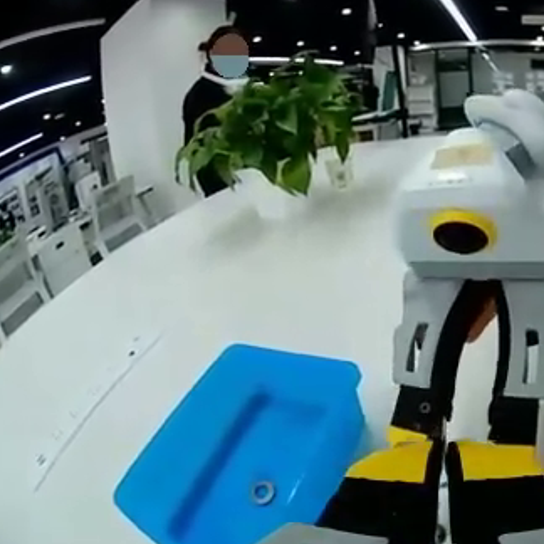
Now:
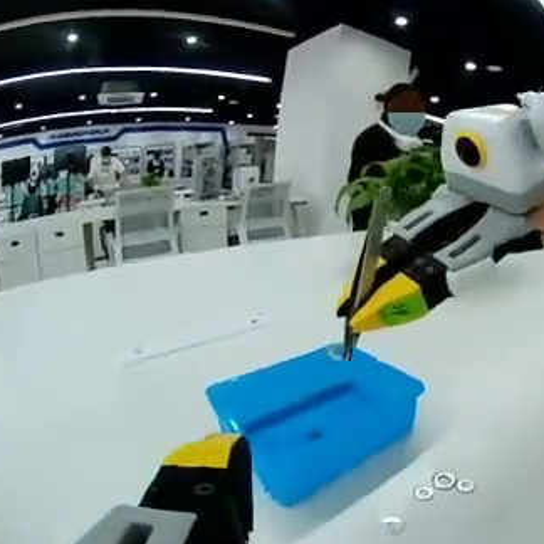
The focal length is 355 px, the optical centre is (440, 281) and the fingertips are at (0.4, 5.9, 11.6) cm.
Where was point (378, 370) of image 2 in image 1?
[289, 364]
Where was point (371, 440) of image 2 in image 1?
[327, 472]
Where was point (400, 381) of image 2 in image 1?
[324, 371]
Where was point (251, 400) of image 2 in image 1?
[165, 479]
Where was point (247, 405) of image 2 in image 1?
[167, 486]
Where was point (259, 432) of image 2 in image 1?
[197, 514]
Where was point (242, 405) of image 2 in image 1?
[161, 490]
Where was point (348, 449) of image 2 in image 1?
[314, 495]
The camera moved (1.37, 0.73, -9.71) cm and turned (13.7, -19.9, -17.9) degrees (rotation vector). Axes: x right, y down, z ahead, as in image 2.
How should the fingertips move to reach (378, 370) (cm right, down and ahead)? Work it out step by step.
Same point in image 1: (289, 364)
Lens distortion: large, but it mostly cancels out here
With the camera's turn undone = (289, 364) rotated by (-13.7, 19.9, 17.9) degrees = (383, 415)
Shift in y = 415 - 370 = 45 px
Pixels from centre = 415 - 281 = 134 px
Depth = (focal length × move down - pixels from centre × move ahead) / shift = (355 × 0.73 - 134 × (-9.71)) / 45 = (259.15 - (-1301.14)) / 45 = 1560.29 / 45 = 34.7 cm
Right of the camera ≈ -6.2 cm
Down from the camera ≈ 9.0 cm
From the fingertips = (right, down, depth) - fingertips = (-6.2, 9.0, 34.7) - (0.4, 5.9, 11.6) = (-6.6, 3.1, 23.1) cm
Between the fingers? no
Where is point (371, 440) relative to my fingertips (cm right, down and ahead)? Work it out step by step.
Same point in image 1: (327, 472)
Lens distortion: large, but it mostly cancels out here
With the camera's turn undone = (327, 472) rotated by (-13.7, 19.9, 17.9) degrees = (375, 545)
Shift in y = 545 - 440 = 105 px
Pixels from centre = 545 - 281 = 264 px
Depth = (focal length × move down - pixels from centre × move ahead) / shift = (355 × 0.73 - 264 × (-9.71)) / 105 = (259.15 - (-2563.44)) / 105 = 2822.59 / 105 = 26.9 cm
Right of the camera ≈ -5.7 cm
Down from the camera ≈ 13.2 cm
From the fingertips = (right, down, depth) - fingertips = (-5.7, 13.2, 26.9) - (0.4, 5.9, 11.6) = (-6.1, 7.3, 15.3) cm
Between the fingers? no
